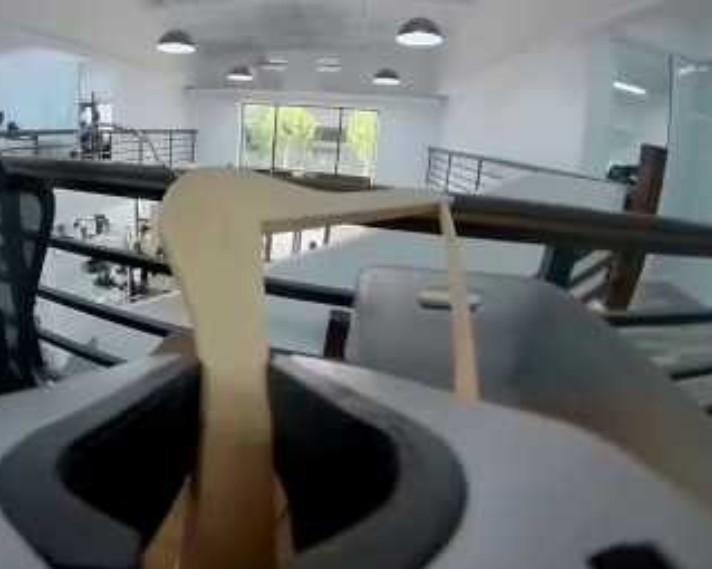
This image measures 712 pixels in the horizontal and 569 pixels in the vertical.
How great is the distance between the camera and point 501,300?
429 millimetres

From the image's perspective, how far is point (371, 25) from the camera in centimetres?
517.9

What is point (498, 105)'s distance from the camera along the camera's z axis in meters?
4.37

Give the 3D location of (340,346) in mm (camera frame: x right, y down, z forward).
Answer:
(-99, 432, 2439)

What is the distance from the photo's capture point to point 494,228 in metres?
0.65

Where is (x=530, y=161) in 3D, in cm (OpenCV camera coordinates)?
(209.5, -128.8, 383.0)

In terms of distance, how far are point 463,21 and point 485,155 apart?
8.104 ft

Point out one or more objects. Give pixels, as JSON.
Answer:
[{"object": "container", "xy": [536, 346]}]

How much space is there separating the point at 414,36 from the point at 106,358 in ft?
13.04

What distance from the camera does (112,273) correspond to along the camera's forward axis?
523.3 centimetres

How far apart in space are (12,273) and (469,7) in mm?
6376

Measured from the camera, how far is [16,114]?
3.78 metres

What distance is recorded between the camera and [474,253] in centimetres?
220.6

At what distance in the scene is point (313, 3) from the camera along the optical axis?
14.294ft
